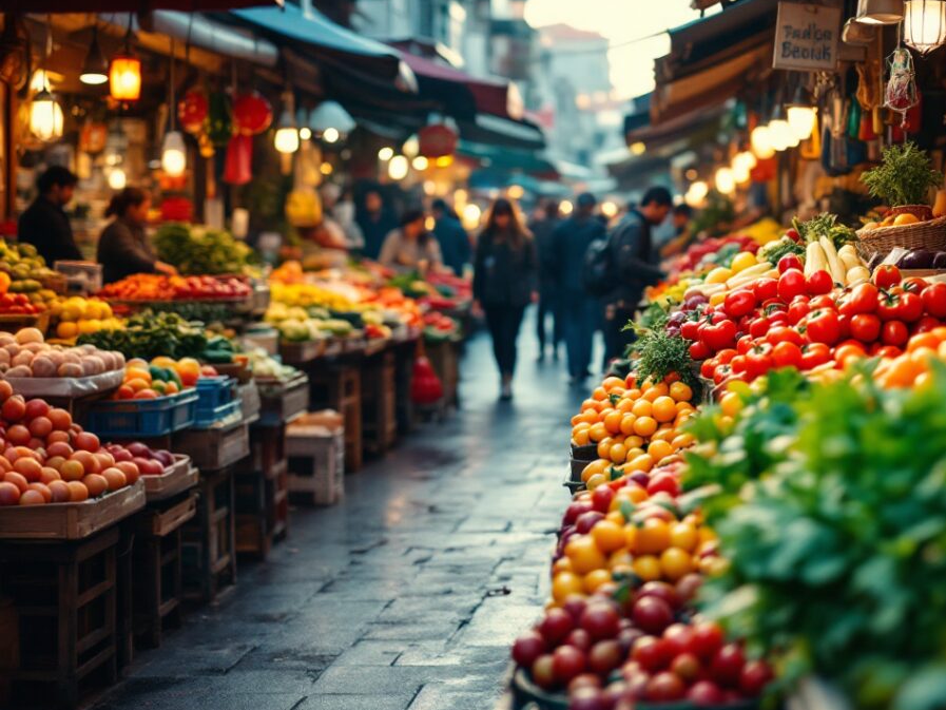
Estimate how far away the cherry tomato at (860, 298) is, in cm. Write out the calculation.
Edge pixels: (839, 305), (878, 305)
Physical size ≈ 15.5 cm
Size in the image = 878 − 839 = 39 px
Focal length ≈ 1320 px
Distance = focal length × physical size ÷ size in the image = 1320 × 15.5 ÷ 39 = 524.6 cm
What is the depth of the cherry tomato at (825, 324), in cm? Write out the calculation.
Edge pixels: (827, 307), (828, 345)
Physical size ≈ 15.2 cm
Size in the image = √((828 − 827)² + (345 − 307)²) = 38 px
Distance = focal length × physical size ÷ size in the image = 1320 × 15.2 ÷ 38 = 528.0 cm
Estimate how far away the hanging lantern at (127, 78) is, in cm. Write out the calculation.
Edge pixels: (125, 54), (125, 102)
Physical size ≈ 33.8 cm
Size in the image = 102 − 54 = 48 px
Distance = focal length × physical size ÷ size in the image = 1320 × 33.8 ÷ 48 = 929.5 cm
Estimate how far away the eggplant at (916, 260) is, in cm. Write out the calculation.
Edge pixels: (899, 260), (934, 260)
Physical size ≈ 16.0 cm
Size in the image = 934 − 899 = 35 px
Distance = focal length × physical size ÷ size in the image = 1320 × 16.0 ÷ 35 = 603.4 cm
